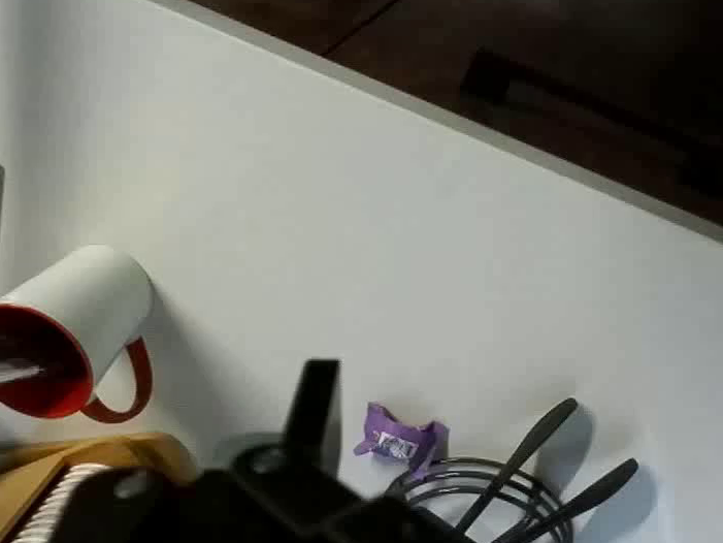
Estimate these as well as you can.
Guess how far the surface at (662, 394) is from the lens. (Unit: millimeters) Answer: Maybe 541 mm.
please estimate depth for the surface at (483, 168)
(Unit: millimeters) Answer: Approximately 496 mm.
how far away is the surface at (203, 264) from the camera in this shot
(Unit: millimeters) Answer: 572 mm from the camera.
